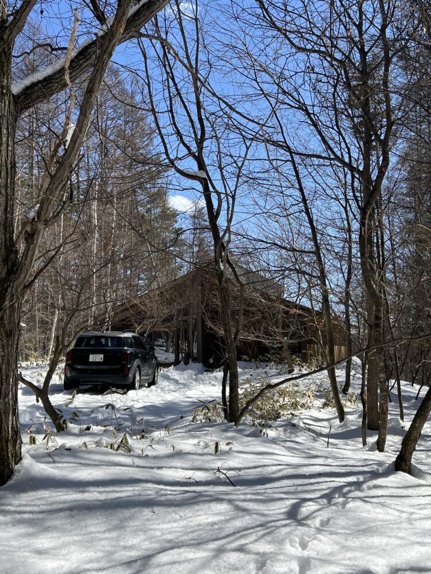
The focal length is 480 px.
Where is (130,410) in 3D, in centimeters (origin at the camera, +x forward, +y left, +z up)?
(963, 168, -246)

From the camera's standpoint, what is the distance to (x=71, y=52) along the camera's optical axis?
130 inches

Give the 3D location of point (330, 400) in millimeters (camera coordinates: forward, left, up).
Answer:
(11328, -2693, -2653)

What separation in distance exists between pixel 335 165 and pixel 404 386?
9.73m

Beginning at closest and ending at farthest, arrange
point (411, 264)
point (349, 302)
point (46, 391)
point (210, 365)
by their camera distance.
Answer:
point (46, 391), point (411, 264), point (349, 302), point (210, 365)

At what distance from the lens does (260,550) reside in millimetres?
2586

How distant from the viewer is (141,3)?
3.79 m

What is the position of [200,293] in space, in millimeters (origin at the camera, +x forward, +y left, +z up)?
(18391, 578, -251)

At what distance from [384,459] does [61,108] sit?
543 cm

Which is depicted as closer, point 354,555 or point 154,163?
point 354,555

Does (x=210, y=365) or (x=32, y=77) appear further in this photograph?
(x=210, y=365)

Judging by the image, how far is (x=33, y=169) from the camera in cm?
861

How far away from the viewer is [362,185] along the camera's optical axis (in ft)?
24.8

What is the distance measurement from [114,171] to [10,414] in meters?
3.19

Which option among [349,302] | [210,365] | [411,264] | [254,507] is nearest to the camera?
[254,507]

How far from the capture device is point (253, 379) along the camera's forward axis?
14.1 m

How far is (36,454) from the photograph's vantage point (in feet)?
12.6

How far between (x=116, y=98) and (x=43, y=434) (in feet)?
11.7

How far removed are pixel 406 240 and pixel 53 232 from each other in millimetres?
10453

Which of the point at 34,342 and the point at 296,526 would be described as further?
the point at 34,342

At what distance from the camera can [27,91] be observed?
3.68 metres

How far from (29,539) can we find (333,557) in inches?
63.5

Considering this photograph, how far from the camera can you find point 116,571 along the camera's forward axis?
7.59 ft
